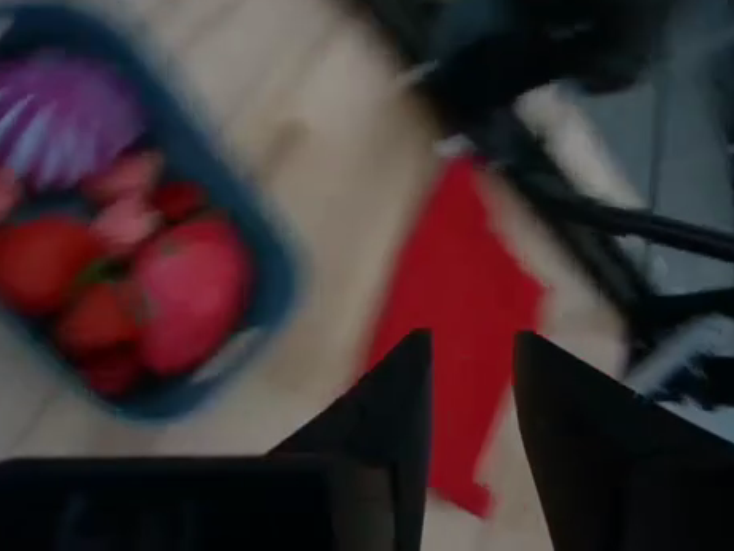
Would lining up on the tupperware @ <276, 255> mean heading right?
no
Operator check: the produce @ <105, 249> left or right of TCP?
left
How far in front of the end effector tip, along its axis, is the tupperware @ <276, 255> (millimetres)?
122mm
How much further along its pointing direction must the tool tip go to reach the level of the produce @ <105, 249> (millimetres)?
88mm
